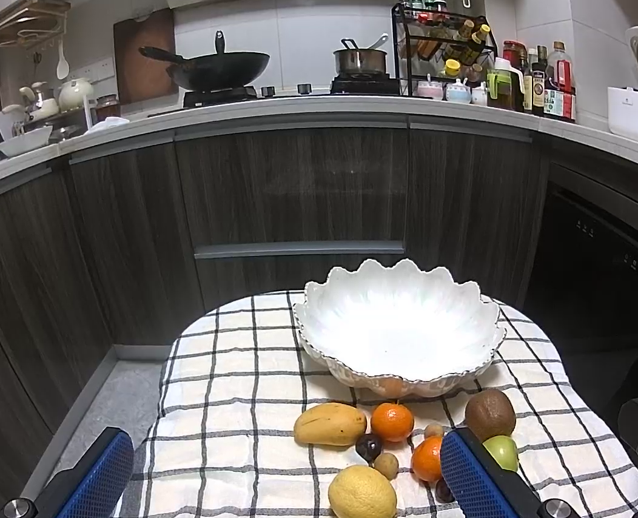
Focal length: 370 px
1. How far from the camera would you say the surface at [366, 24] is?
Maybe 126 centimeters.
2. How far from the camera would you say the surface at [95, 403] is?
Maybe 101 centimeters.
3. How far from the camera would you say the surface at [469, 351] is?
Maybe 48 centimeters.
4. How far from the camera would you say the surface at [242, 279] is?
Maybe 107 centimeters.
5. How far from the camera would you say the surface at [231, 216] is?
Maybe 99 centimeters.
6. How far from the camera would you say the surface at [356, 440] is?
Maybe 35 centimeters.
